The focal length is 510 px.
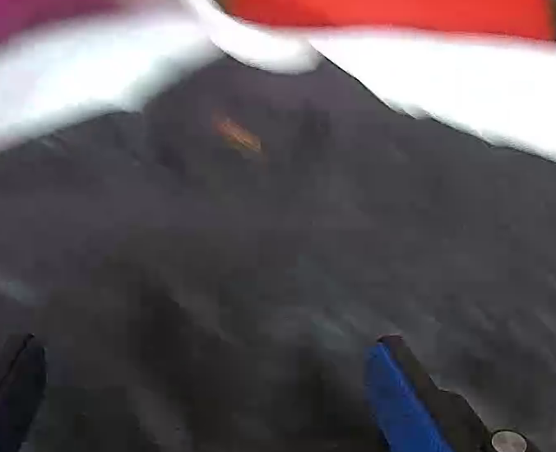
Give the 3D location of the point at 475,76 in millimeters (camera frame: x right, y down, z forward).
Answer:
(180, -129, 414)

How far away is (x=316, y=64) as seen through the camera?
15.66 inches

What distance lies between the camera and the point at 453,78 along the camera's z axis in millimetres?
408

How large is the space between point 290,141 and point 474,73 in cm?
21.9

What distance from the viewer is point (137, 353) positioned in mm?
196

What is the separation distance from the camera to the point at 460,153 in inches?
11.98

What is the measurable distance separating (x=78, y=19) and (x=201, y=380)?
1.066 ft

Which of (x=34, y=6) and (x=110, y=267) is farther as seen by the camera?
(x=34, y=6)

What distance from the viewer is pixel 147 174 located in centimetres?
28.1

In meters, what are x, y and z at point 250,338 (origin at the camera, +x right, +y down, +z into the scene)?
(-0.011, 0.046, 0.204)

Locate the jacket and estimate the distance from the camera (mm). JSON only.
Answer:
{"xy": [234, 216], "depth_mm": 264}

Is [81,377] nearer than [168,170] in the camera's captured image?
Yes

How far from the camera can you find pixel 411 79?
0.406 m

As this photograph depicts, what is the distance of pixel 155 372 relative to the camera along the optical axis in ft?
0.617

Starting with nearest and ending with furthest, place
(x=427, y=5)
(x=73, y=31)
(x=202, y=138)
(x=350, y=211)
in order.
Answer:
(x=350, y=211), (x=202, y=138), (x=73, y=31), (x=427, y=5)

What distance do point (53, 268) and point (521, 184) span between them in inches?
10.35

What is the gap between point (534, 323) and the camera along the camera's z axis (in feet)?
0.642

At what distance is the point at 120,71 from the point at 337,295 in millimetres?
261
